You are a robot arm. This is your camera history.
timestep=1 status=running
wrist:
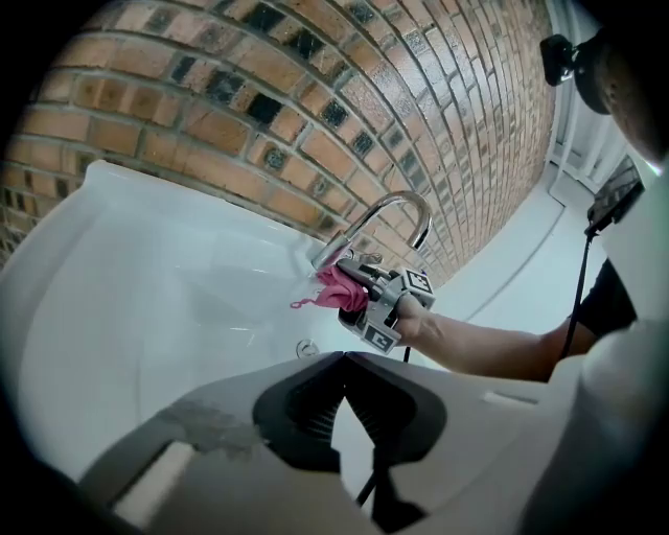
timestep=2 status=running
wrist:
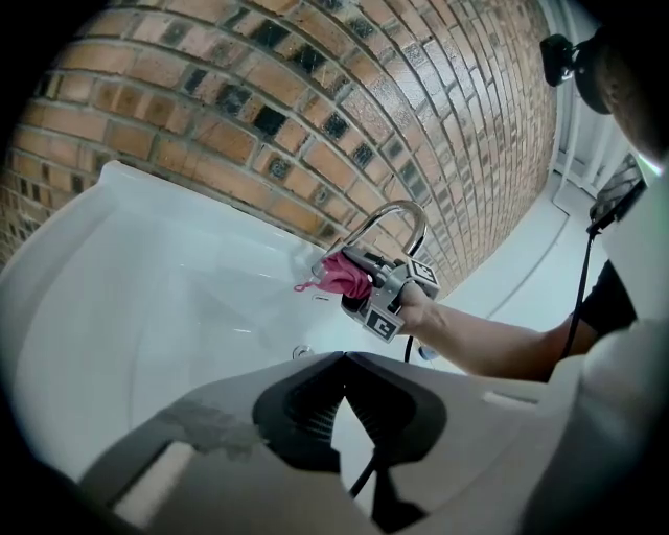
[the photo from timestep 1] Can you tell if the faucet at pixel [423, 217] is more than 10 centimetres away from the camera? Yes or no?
Yes

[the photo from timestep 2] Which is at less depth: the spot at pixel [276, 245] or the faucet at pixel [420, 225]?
The faucet at pixel [420, 225]

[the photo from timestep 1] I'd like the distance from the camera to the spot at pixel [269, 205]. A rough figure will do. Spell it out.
Twenty-nine centimetres

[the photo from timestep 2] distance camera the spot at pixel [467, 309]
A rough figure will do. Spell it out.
One hundred six centimetres

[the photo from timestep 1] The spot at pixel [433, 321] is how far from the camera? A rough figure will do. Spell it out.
Twenty-two centimetres

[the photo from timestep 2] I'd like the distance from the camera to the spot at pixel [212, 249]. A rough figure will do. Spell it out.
Twenty-four centimetres

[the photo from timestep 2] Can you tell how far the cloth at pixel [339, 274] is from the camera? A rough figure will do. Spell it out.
Twenty-six centimetres

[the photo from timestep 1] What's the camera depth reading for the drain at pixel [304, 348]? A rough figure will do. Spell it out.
Thirty-four centimetres

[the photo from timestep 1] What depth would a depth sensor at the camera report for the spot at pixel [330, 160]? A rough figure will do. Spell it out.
Twenty-seven centimetres

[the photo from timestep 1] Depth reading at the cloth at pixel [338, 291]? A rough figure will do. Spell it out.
Twenty-six centimetres

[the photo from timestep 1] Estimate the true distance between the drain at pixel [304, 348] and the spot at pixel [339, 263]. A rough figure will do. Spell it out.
Twenty-two centimetres

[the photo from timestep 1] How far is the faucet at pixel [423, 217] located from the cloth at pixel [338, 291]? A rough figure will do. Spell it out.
Eighteen centimetres

